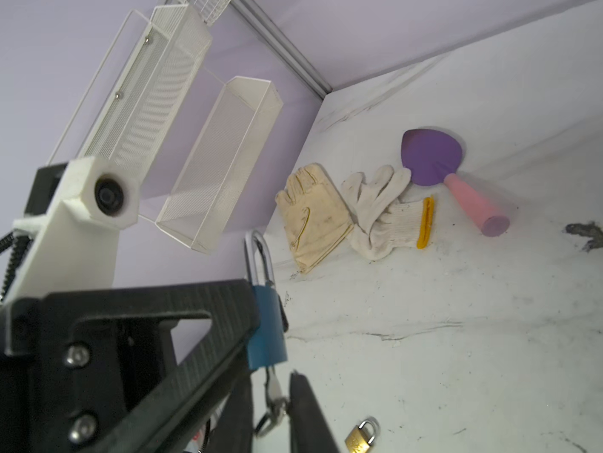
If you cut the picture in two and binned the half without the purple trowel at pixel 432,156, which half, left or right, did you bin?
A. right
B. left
B. left
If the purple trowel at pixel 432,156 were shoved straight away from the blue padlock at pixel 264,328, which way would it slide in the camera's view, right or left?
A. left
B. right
B. right
